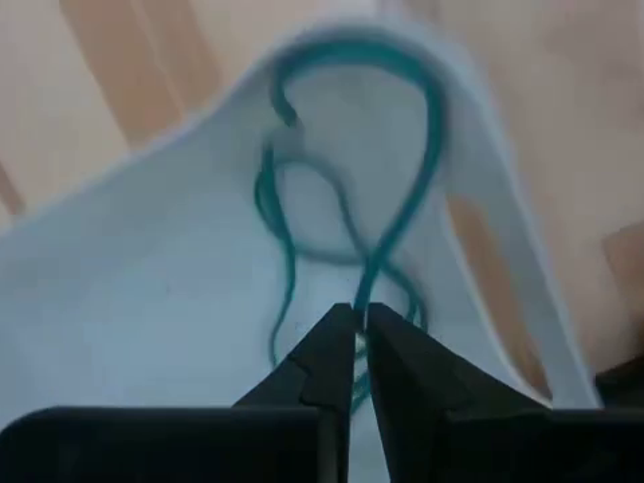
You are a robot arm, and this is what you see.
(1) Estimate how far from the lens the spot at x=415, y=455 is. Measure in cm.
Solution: I'd estimate 7.0 cm.
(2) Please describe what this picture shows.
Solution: A dark gripper is positioned over a white container holding a looped, green, cord-like item, with a light wooden surface visible around it.
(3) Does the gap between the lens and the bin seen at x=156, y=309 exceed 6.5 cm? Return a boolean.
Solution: true
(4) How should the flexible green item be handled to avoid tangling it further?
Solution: Lift it slowly and gently.
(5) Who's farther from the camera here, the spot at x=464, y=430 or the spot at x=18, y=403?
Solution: The spot at x=18, y=403, it's more distant.
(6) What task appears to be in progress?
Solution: The gripper appears to be picking up or placing a green cord-like item in a white container.
